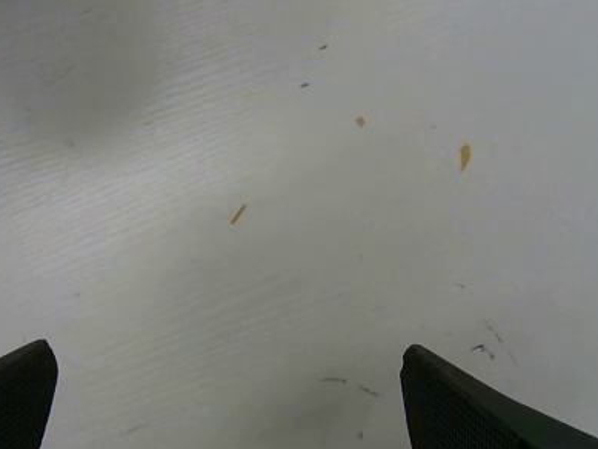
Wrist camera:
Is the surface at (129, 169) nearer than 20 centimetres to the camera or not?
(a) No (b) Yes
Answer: (a) No
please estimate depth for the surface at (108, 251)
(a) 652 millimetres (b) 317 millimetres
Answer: (b) 317 millimetres
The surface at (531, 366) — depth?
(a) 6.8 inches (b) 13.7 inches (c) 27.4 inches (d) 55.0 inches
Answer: (b) 13.7 inches
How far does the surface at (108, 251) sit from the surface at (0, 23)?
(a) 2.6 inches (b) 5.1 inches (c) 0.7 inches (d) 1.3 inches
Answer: (b) 5.1 inches
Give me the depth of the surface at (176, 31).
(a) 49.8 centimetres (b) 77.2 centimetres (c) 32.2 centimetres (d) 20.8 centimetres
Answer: (c) 32.2 centimetres
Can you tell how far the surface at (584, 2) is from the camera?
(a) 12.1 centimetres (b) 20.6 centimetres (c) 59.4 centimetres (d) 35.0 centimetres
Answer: (d) 35.0 centimetres
